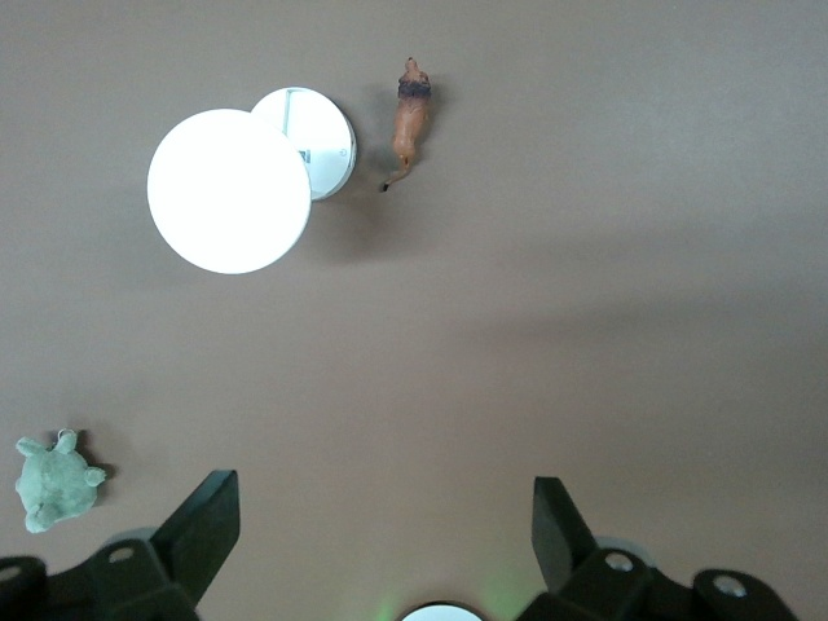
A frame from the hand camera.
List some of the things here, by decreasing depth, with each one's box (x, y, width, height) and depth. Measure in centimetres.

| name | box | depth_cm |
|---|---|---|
| mint green plush toy | [16, 430, 90, 103] | 62.5 |
| white round object | [252, 87, 105, 114] | 53.3 |
| brown toy animal | [380, 58, 51, 133] | 48.8 |
| white round object | [147, 110, 163, 164] | 36.1 |

